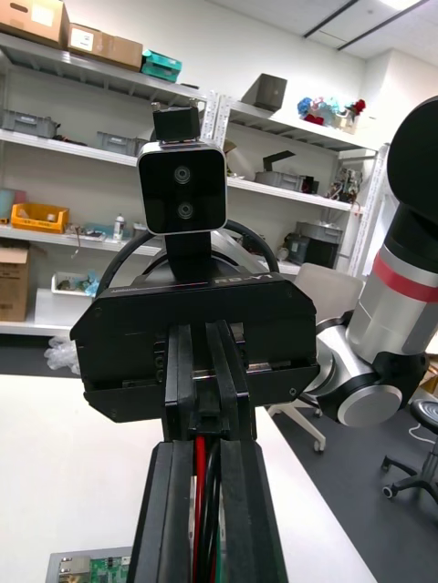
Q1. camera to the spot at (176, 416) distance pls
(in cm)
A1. About 10.6 cm.

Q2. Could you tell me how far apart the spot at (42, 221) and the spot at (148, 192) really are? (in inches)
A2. About 97.3 in.

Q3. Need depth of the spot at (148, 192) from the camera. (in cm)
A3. About 16.6 cm.

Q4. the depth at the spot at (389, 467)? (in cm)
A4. About 209.5 cm.

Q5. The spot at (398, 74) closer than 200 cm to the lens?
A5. Nope.

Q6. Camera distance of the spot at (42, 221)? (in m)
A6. About 2.338 m.

